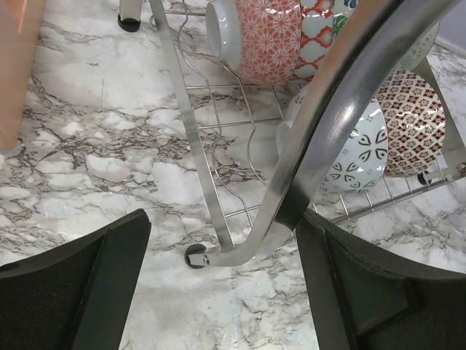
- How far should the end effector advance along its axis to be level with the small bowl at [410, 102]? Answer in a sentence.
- For the fingertips to be even with the small bowl at [410, 102], the arm must advance 12.6cm.
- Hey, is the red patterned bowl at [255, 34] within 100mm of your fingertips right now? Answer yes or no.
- No.
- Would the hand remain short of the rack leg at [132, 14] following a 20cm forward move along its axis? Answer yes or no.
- Yes.
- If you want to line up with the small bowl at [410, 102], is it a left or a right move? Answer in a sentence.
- The side of the gripper that the small bowl at [410, 102] is on is the right.
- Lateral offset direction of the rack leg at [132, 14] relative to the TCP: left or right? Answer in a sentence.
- To bring the tool in line with the rack leg at [132, 14], nudge it left.
